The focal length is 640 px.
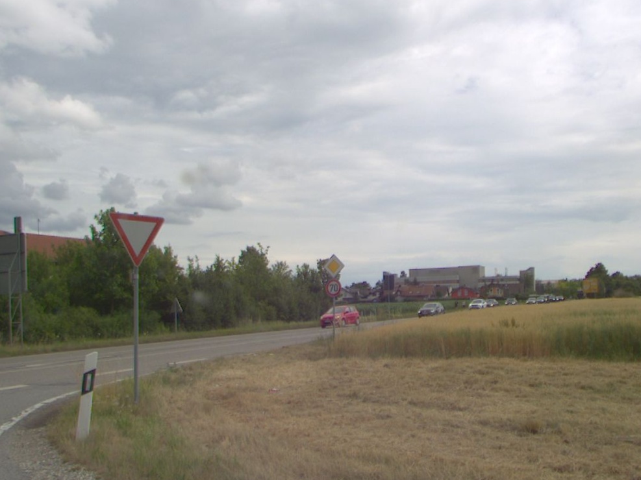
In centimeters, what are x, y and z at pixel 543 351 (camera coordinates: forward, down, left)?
(1586, 273, -571)

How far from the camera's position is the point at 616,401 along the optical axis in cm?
975

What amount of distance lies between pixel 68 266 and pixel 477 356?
107 ft

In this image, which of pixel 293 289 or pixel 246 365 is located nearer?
pixel 246 365

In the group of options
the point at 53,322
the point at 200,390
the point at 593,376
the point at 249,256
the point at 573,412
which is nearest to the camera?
the point at 573,412

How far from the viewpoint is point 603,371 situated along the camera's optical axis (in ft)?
42.3

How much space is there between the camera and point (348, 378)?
1226 cm

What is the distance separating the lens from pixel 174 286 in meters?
46.4

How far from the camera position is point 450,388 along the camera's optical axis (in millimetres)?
10951

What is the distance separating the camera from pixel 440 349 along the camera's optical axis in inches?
676

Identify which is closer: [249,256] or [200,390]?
[200,390]

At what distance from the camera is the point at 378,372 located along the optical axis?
1382cm

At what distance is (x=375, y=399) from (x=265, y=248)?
49.9 meters

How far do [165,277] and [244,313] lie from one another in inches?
313

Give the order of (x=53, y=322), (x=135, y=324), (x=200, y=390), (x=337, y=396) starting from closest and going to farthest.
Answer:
(x=337, y=396) → (x=200, y=390) → (x=53, y=322) → (x=135, y=324)

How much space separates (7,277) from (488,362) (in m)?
21.5

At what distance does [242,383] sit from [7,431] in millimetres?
4845

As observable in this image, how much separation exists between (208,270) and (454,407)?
143 ft

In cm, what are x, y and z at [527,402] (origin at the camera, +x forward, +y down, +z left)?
(973, 246, -326)

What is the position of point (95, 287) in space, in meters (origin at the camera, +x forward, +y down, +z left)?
(41.87, 2.99, 14.49)

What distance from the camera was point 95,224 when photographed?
43.1 meters

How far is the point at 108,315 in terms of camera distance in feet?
137
